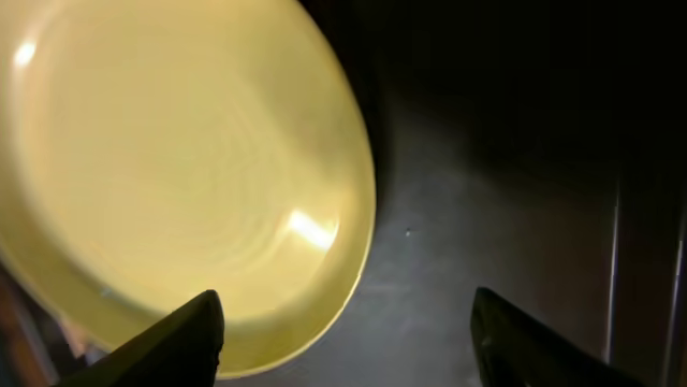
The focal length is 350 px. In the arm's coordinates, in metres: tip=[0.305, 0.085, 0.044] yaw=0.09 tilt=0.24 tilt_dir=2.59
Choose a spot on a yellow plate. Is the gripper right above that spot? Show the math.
Yellow plate: pixel (187, 178)
Going straight down, the gripper lands at: (362, 250)
Gap right in the picture: about -0.081 m
Gap up in the picture: about 0.021 m
Picture right, in the arm's axes = (cos(yaw), sin(yaw)) = (cos(0.09), sin(0.09)) = (0.996, 0.090)
Picture up, in the arm's axes = (-sin(yaw), cos(yaw)) = (-0.090, 0.996)
Move = gap right * picture right + gap up * picture up = -0.081 * (0.996, 0.090) + 0.021 * (-0.090, 0.996) = (-0.083, 0.014) m
Target = tip + move = (0.305, 0.085) + (-0.083, 0.014) = (0.222, 0.099) m
Distance to move = sqrt((-0.083)^2 + 0.014^2) = 0.084 m
Lined up (within 0.02 m)? 0.084 >= 0.02, so no
